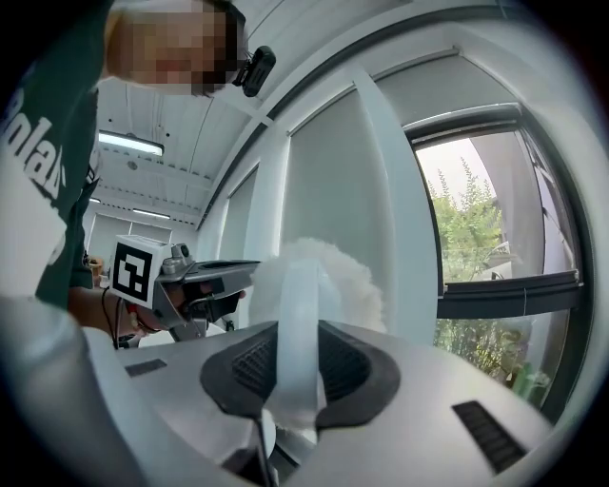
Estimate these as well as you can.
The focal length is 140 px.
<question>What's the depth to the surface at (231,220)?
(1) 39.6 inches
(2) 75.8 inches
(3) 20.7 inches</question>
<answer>2</answer>
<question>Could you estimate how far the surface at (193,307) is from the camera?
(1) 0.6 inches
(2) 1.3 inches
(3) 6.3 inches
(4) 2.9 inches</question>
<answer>3</answer>
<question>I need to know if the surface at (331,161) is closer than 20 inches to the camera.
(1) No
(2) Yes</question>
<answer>1</answer>
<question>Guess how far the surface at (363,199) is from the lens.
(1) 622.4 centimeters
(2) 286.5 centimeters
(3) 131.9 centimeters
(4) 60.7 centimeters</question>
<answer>4</answer>
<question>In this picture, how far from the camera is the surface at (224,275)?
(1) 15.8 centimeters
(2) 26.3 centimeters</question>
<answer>1</answer>
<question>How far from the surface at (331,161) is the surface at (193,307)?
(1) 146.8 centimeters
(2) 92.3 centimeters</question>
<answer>2</answer>
